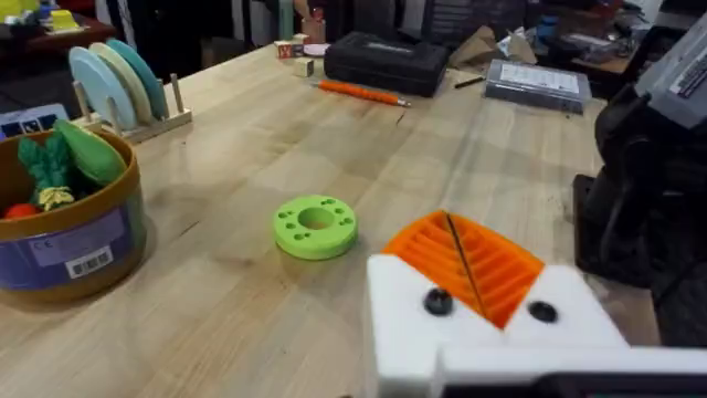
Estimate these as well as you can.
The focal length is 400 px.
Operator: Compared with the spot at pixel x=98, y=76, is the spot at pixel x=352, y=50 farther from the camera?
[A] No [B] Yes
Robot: [B]
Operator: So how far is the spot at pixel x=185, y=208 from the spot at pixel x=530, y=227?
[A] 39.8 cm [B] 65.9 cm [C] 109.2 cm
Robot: [A]
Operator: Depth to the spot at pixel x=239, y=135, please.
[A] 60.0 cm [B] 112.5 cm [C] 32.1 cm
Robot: [A]
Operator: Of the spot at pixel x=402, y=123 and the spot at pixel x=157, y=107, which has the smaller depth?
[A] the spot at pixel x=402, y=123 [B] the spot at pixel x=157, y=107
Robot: [B]
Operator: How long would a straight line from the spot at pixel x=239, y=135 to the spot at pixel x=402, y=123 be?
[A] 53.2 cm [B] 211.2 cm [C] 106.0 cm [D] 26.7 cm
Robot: [D]
